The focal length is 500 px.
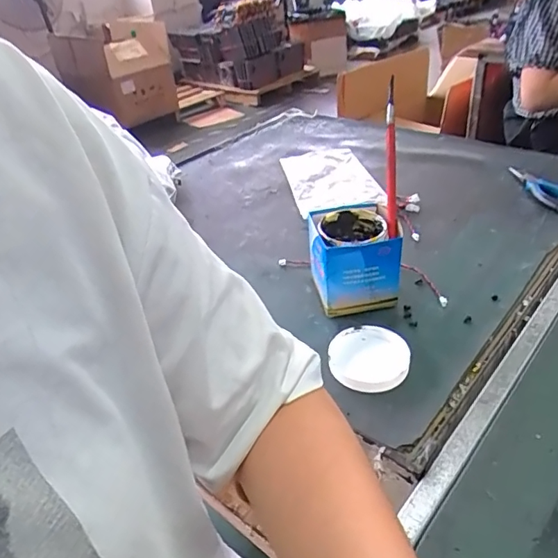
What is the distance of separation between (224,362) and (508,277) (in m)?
0.496

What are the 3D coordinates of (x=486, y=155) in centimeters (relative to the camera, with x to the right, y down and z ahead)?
(40.1, -23.8, 96.6)

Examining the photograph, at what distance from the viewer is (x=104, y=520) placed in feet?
0.700

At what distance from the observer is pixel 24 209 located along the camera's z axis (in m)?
0.202

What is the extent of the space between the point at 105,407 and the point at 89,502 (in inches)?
1.62

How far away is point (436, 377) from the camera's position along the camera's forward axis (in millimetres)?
532

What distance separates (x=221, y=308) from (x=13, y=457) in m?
0.139

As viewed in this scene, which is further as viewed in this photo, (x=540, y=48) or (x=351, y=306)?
(x=540, y=48)

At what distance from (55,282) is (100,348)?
0.126 feet

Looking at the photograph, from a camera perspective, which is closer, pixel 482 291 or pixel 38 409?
pixel 38 409

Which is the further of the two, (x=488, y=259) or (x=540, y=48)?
(x=540, y=48)

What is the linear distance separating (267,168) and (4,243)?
2.857ft

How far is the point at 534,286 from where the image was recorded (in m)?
0.642

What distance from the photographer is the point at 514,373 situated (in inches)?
20.44

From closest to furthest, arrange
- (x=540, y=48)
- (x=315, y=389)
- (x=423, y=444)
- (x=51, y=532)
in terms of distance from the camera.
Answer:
(x=51, y=532) < (x=315, y=389) < (x=423, y=444) < (x=540, y=48)

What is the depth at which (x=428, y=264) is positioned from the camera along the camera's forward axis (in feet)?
2.317

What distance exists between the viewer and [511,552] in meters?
0.376

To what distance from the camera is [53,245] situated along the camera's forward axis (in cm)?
21.0

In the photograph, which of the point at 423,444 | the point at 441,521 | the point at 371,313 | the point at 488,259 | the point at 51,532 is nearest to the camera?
the point at 51,532

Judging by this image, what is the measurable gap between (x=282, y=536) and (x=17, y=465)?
0.156m

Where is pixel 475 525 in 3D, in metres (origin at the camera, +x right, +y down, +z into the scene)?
(0.155, 0.194, 0.393)

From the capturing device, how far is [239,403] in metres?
0.292

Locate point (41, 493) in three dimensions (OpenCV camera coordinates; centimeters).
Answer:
(-9.1, 8.2, 19.1)
